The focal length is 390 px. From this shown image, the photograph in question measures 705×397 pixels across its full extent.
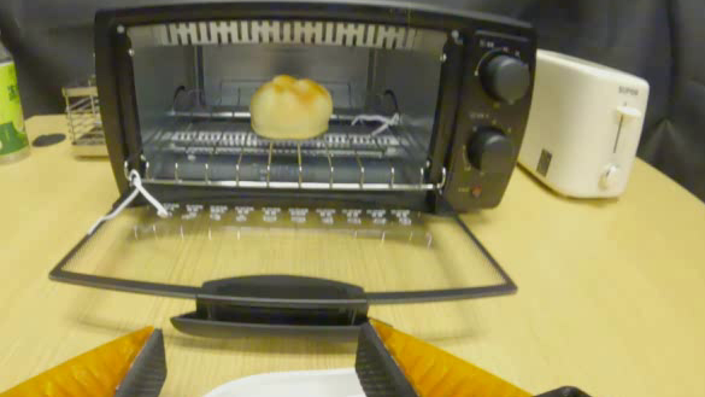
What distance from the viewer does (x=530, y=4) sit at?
2.132 ft

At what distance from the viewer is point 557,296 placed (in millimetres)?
260

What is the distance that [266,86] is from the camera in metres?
0.27

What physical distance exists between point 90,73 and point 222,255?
548mm

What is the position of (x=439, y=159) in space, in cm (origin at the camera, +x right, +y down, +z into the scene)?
(7.1, -3.5, 31.2)

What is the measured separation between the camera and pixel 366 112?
48.0cm

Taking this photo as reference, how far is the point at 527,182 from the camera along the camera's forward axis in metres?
0.46

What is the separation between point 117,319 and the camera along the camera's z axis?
19.4 cm

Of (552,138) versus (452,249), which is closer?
(452,249)

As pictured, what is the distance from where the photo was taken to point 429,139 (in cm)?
31.0

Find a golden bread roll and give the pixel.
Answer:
(291,106)

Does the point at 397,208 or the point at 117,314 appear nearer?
the point at 117,314

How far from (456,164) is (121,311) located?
0.885 feet

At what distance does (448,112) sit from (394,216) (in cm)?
11.2

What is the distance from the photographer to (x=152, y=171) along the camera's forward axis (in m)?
0.29

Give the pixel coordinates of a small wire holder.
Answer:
[82, 115]

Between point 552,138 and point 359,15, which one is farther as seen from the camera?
point 552,138

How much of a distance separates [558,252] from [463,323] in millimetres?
147

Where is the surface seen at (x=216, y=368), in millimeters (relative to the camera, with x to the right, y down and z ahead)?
(-65, 102, 178)

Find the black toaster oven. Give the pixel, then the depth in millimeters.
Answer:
(498, 40), 257 millimeters

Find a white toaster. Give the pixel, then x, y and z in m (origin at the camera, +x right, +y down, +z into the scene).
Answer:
(582, 124), at (0.252, -0.084, 0.363)
